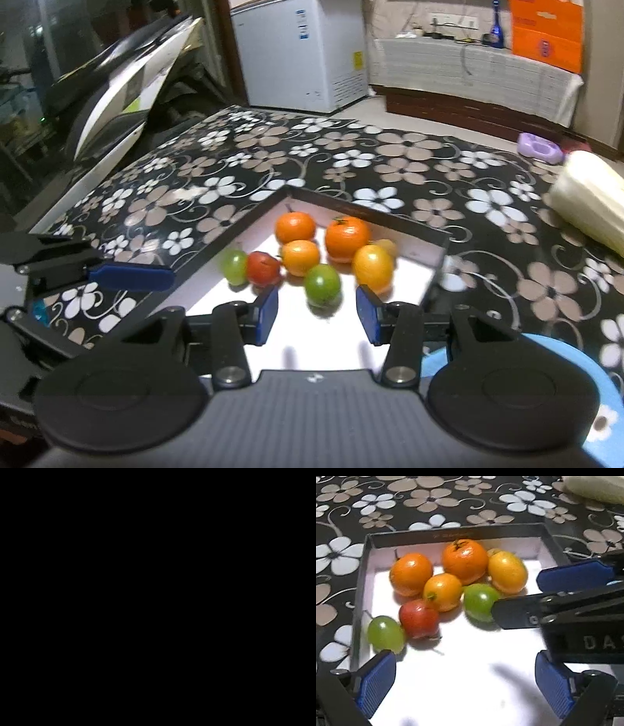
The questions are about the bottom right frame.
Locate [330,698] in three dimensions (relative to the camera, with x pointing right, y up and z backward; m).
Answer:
(-0.040, -0.028, -0.083)

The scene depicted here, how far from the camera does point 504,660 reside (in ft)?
0.798

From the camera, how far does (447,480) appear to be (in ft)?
1.529

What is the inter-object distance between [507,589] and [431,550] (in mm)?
83

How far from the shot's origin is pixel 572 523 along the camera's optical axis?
40.0 cm

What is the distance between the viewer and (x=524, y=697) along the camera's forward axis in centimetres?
22.1

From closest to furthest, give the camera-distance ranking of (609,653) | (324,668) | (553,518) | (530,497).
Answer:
(609,653)
(324,668)
(553,518)
(530,497)

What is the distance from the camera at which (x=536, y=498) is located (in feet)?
1.450

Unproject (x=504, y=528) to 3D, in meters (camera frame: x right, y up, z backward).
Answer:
(0.033, 0.070, -0.303)

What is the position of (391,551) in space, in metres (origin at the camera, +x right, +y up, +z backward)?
(-0.075, 0.046, -0.296)

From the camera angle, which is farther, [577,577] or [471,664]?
[471,664]

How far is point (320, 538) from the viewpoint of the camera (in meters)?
0.346

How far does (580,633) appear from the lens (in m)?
0.121

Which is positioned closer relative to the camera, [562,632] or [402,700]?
[562,632]

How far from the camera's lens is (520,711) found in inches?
8.39

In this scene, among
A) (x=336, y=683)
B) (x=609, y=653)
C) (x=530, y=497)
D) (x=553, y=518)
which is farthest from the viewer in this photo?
(x=530, y=497)

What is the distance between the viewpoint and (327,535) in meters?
0.350

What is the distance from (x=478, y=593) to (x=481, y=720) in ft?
0.323

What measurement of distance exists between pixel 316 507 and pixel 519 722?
1.238ft

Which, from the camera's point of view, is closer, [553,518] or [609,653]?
[609,653]

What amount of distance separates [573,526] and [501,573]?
0.177 m

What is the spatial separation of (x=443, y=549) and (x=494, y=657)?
12.0 cm

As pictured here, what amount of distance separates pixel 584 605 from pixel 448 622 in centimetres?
15.2
